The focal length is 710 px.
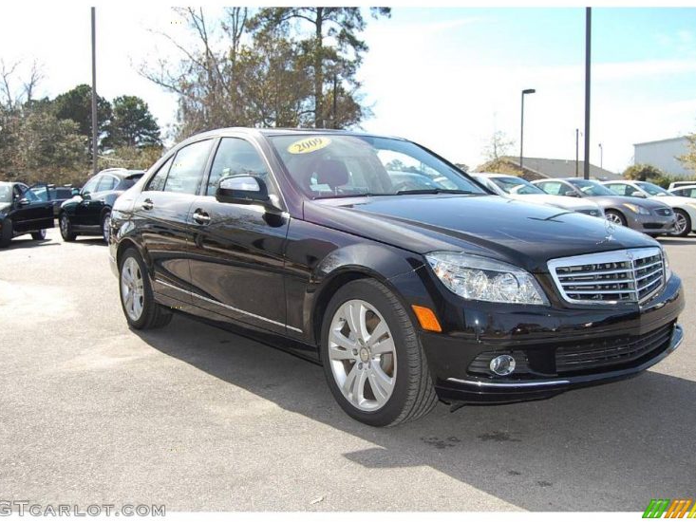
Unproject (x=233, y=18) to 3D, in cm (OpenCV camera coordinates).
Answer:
(-541, -1144, 3348)

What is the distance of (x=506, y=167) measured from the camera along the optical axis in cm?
4490

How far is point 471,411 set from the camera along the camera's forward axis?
4.15 metres

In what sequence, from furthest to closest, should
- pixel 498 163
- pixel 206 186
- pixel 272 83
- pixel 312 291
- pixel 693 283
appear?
1. pixel 498 163
2. pixel 272 83
3. pixel 693 283
4. pixel 206 186
5. pixel 312 291

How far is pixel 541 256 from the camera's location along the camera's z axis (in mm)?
3473

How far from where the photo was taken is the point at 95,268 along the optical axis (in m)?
10.9

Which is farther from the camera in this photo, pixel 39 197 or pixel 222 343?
pixel 39 197

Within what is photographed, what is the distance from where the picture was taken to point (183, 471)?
3.31 meters

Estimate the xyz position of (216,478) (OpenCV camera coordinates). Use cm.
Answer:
(-59, 99, 322)

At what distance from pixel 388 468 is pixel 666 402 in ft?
6.20

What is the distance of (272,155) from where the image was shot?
4645 millimetres

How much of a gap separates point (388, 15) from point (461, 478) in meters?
36.2

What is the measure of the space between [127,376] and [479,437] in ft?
8.19

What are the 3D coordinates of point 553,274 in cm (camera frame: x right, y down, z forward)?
(100, 7, 344)

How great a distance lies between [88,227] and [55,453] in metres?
12.3

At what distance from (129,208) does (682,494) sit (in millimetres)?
4799

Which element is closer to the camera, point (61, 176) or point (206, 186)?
point (206, 186)

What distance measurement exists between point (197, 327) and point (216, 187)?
6.06 ft

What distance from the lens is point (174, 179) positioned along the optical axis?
5.72 m

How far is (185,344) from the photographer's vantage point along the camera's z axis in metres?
5.76

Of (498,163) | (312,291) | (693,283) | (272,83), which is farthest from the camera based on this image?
(498,163)

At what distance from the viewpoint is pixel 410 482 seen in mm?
3149
